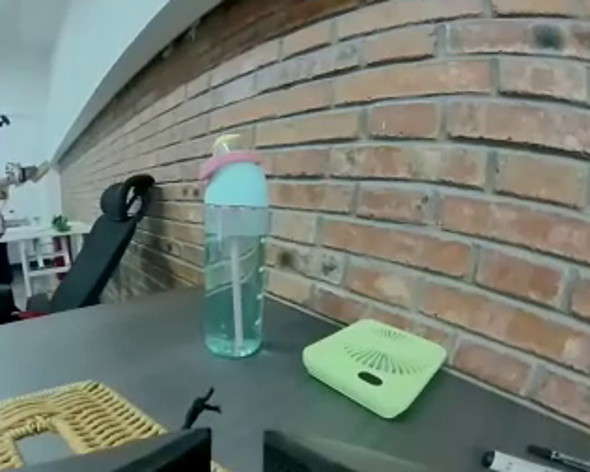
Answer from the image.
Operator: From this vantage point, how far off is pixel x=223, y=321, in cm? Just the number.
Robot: 34.3
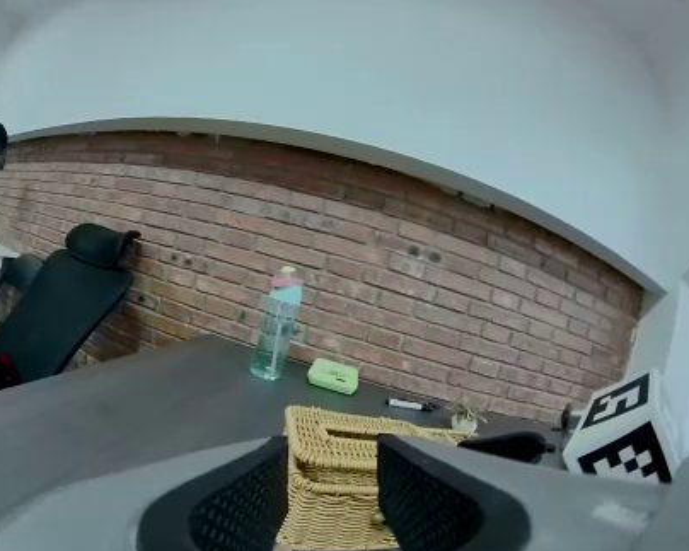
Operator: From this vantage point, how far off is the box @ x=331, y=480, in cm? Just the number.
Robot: 18.8
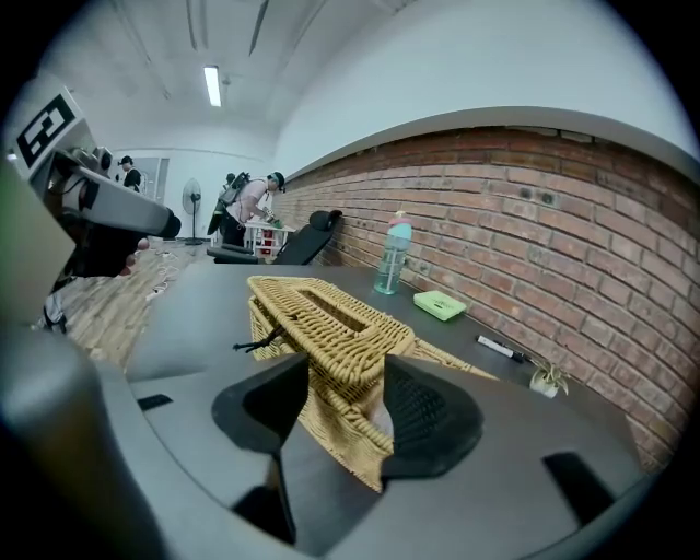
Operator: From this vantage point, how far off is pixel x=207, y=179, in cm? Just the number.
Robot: 280.8
